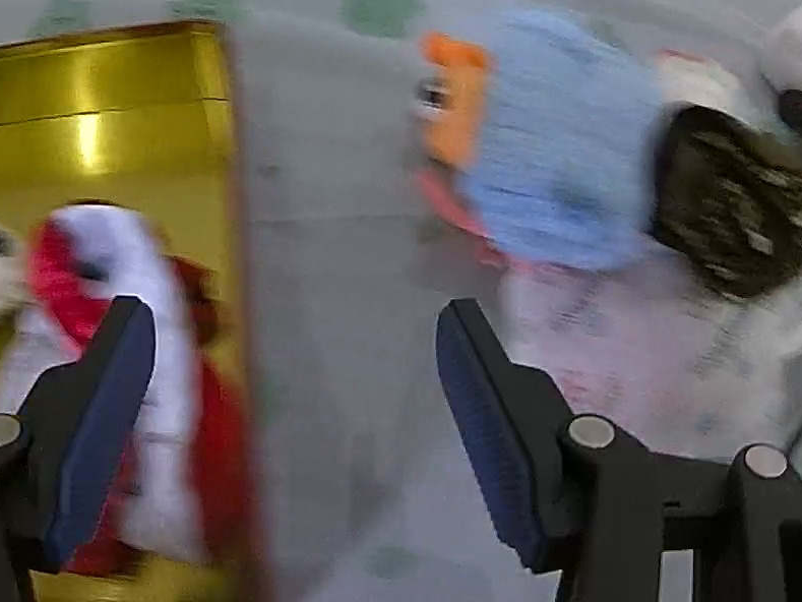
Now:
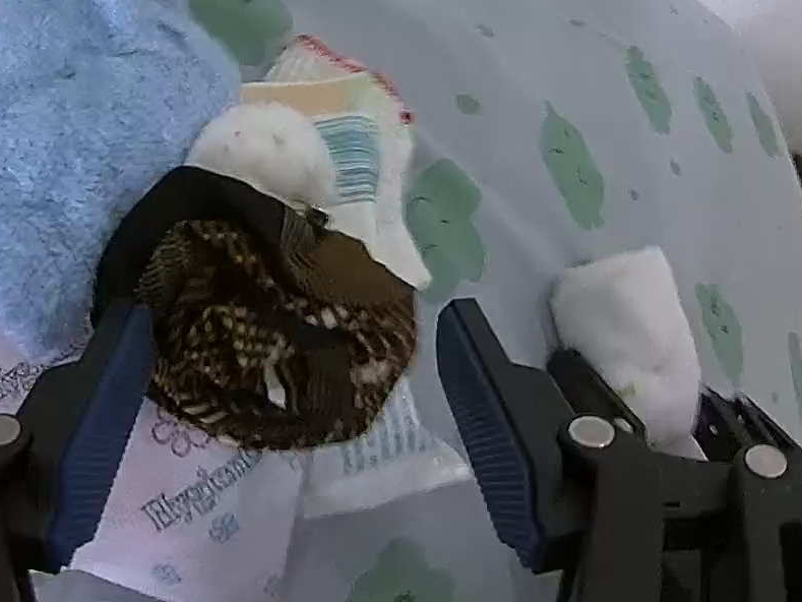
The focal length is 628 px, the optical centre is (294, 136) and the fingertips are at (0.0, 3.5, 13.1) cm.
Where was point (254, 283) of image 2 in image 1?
[740, 166]
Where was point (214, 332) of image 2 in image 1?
[725, 209]
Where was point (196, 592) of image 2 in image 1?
[732, 432]
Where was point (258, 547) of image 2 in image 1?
[765, 378]
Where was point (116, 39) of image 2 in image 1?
[591, 54]
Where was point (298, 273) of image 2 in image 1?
[760, 151]
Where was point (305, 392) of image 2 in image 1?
[771, 235]
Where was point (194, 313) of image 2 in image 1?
[713, 197]
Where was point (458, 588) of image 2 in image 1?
out of view
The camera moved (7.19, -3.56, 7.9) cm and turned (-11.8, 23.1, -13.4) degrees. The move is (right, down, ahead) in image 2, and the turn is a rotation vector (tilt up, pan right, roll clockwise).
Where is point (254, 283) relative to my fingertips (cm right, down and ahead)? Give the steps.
Same point in image 1: (740, 166)
Lens distortion: too large to triangulate
Depth by eye ≈ 12.5 cm
Right of the camera = (x - centre x) * depth / focal length = (254 - 294) * 12.5 / 628 = -0.8 cm
Down from the camera = (y - centre y) * depth / focal length = (283 - 136) * 12.5 / 628 = 2.9 cm
Offset = (right, down, depth) - fingertips = (-0.8, 2.9, 12.5) - (0.0, 3.5, 13.1) = (-0.8, -0.6, -0.6) cm
Between the fingers? yes
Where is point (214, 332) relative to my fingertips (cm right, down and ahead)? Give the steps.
Same point in image 1: (725, 209)
Lens distortion: too large to triangulate
Depth by eye ≈ 12.3 cm
Right of the camera ≈ -1.6 cm
Down from the camera ≈ 4.0 cm
Offset = (right, down, depth) - fingertips = (-1.6, 4.0, 12.3) - (0.0, 3.5, 13.1) = (-1.6, 0.5, -0.8) cm
Between the fingers? yes
